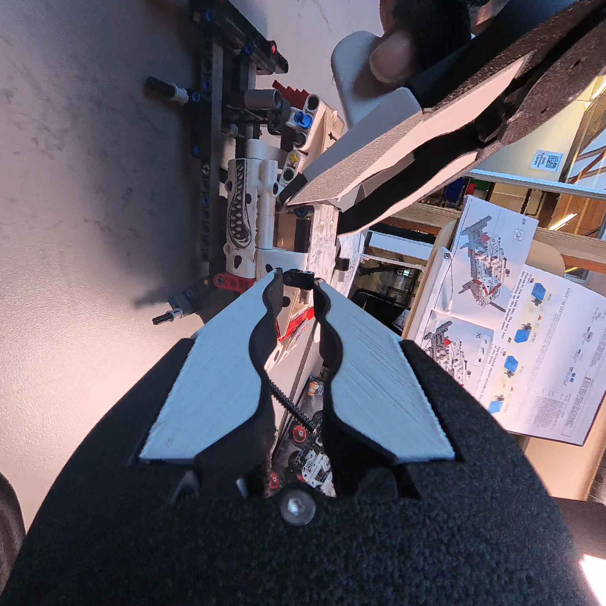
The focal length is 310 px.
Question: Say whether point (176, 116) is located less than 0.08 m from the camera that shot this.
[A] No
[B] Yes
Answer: [A] No

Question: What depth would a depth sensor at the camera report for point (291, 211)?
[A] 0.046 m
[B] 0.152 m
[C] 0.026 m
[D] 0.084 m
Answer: [B] 0.152 m

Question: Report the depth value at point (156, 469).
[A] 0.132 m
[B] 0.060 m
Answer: [B] 0.060 m

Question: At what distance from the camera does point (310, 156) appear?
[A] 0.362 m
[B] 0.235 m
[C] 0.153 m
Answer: [C] 0.153 m

